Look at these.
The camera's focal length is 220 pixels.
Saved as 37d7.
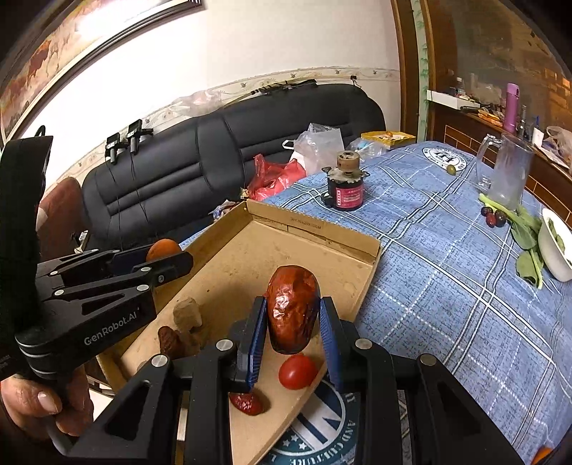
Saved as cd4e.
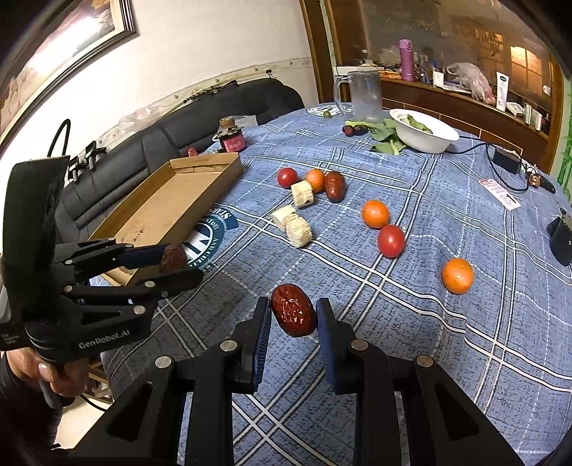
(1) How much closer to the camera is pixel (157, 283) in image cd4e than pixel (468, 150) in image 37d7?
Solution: 58.9 centimetres.
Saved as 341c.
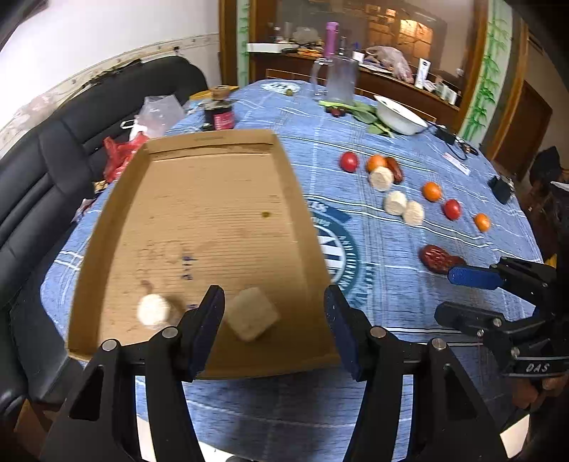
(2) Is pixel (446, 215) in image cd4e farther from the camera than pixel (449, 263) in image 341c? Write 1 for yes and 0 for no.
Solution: 1
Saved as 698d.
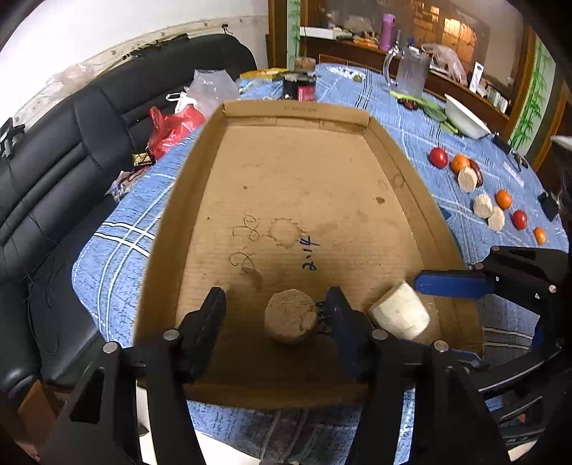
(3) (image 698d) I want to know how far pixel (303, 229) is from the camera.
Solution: ~16.8 centimetres.
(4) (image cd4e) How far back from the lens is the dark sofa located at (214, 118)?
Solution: ~107.8 centimetres.
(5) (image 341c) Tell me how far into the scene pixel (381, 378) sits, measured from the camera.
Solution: ~5.1 centimetres.
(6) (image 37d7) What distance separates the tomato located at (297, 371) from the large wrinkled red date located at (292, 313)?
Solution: ~8.8 centimetres.
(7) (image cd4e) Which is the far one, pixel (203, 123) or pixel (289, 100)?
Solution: Pixel (289, 100).
